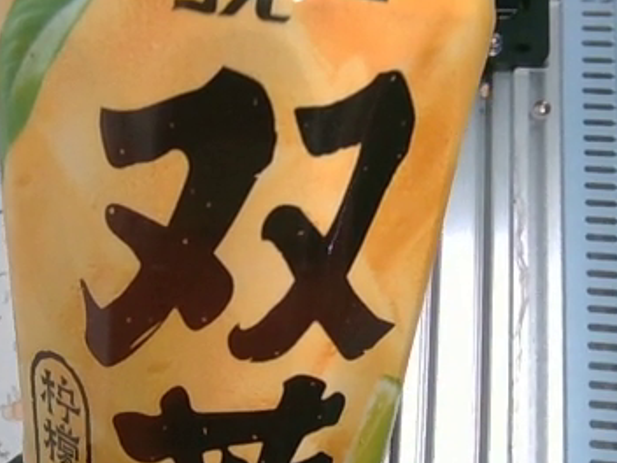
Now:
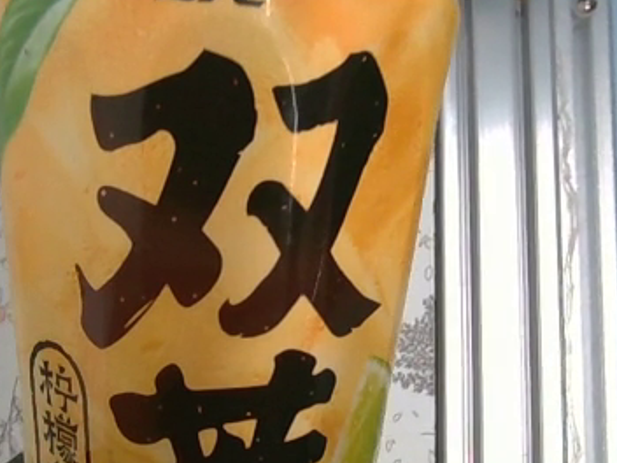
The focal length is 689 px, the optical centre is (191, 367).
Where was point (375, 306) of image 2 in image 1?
moved
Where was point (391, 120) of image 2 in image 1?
moved
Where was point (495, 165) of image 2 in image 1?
[456, 237]
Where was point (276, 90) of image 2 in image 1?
moved
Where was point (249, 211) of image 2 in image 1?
moved
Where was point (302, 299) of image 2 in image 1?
moved
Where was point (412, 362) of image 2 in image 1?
hidden
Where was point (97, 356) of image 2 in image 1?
moved
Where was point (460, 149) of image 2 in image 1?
hidden
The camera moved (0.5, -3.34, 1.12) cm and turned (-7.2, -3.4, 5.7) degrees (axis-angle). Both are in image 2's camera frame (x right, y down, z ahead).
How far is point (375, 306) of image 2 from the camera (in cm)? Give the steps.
Match in image 1: it moved, so can't triangulate
Estimated depth ≈ 7.8 cm
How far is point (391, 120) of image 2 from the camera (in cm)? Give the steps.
Match in image 1: it moved, so can't triangulate
Estimated depth ≈ 6.9 cm
